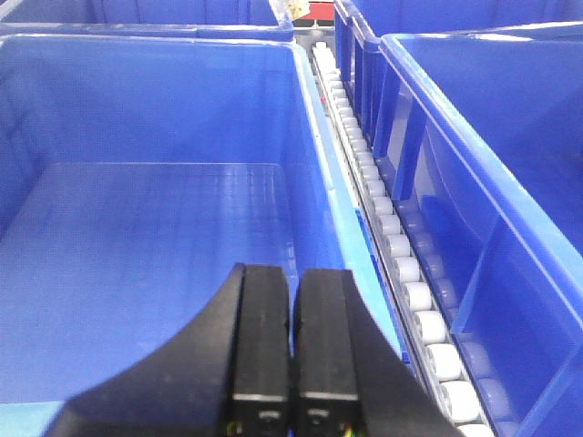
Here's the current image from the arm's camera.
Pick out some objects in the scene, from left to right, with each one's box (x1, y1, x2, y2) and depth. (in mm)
1. blue plastic bin: [0, 36, 398, 437], 560 mm
2. white roller track: [313, 43, 494, 437], 396 mm
3. blue plastic bin: [334, 0, 583, 141], 641 mm
4. blue plastic bin: [374, 35, 583, 437], 330 mm

